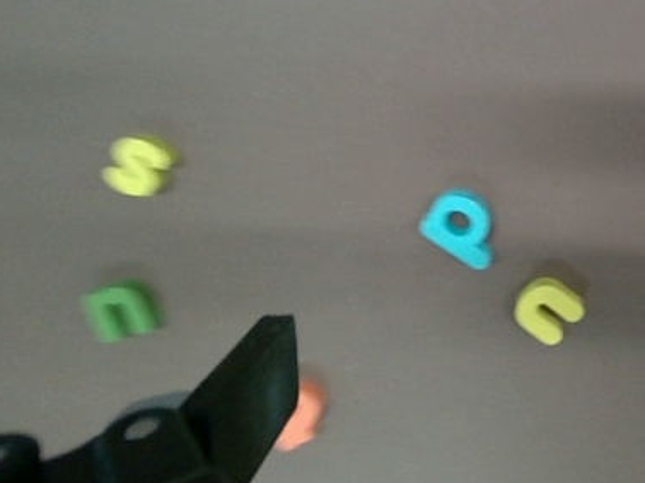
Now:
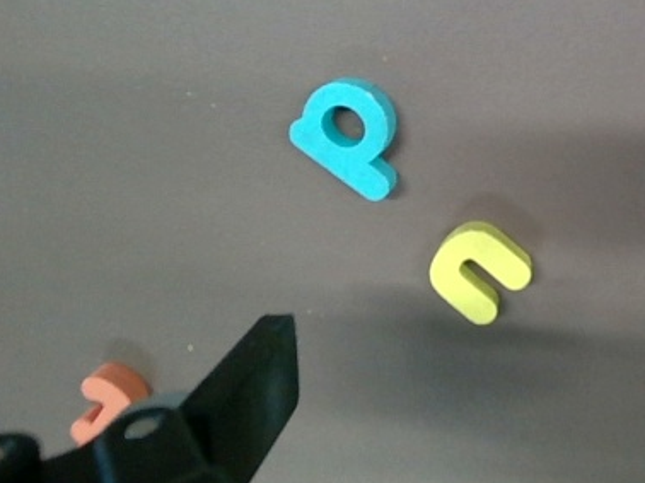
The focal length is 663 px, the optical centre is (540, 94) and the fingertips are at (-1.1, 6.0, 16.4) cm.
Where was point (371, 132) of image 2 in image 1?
[475, 225]
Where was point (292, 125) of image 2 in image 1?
[421, 223]
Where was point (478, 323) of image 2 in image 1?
[549, 344]
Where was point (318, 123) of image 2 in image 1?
[439, 222]
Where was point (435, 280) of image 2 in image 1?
[520, 319]
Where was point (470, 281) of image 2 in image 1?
[543, 317]
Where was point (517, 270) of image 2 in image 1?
[575, 309]
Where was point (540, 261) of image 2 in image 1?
[590, 302]
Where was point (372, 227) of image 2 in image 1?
[478, 287]
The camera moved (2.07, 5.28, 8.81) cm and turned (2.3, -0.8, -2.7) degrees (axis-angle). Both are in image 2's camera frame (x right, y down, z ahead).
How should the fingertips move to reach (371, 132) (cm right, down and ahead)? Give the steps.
Match in image 1: (475, 225)
Lens distortion: small
Corrected for the turn = (475, 225) rotated by (-2.3, 0.8, 2.7) degrees = (477, 250)
Parallax in y = 250 − 132 = 118 px
Pixels from centre = 250 − 94 = 156 px
Depth = (focal length × move down − pixels from centre × move ahead) ÷ parallax = (663 × 5.28 − 156 × 8.81) ÷ 118 = (3500.64 − 1374.36) ÷ 118 = 2126.28 ÷ 118 = 18.0 cm
Right of the camera = (x − centre x) × depth ÷ focal length = (371 − 540) × 18.0 ÷ 663 = -4.6 cm
Down from the camera = (y − centre y) × depth ÷ focal length = (132 − 94) × 18.0 ÷ 663 = 1.0 cm
Offset = (right, down, depth) − fingertips = (-4.6, 1.0, 18.0) − (-1.1, 6.0, 16.4) = (-3.5, -5.0, 1.6) cm
If I closed now, would that point be between the fingertips? no
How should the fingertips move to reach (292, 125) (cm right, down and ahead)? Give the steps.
Match in image 1: (421, 223)
Lens distortion: small
Corrected for the turn = (421, 223) rotated by (-2.3, 0.8, 2.7) degrees = (423, 245)
Parallax in x = 423 − 292 = 131 px
Pixels from centre = 423 − 540 = -117 px
Depth = (focal length × move right − pixels from centre × move ahead) ÷ parallax = (663 × 2.07 − (-117) × 8.81) ÷ 131 = (1372.41 − (-1030.77)) ÷ 131 = 2403.18 ÷ 131 = 18.3 cm
Right of the camera = (x − centre x) × depth ÷ focal length = (292 − 540) × 18.3 ÷ 663 = -6.8 cm
Down from the camera = (y − centre y) × depth ÷ focal length = (125 − 94) × 18.3 ÷ 663 = 0.9 cm
Offset = (right, down, depth) − fingertips = (-6.8, 0.9, 18.3) − (-1.1, 6.0, 16.4) = (-5.7, -5.1, 1.9) cm
If I closed now, would that point be between the fingertips? no
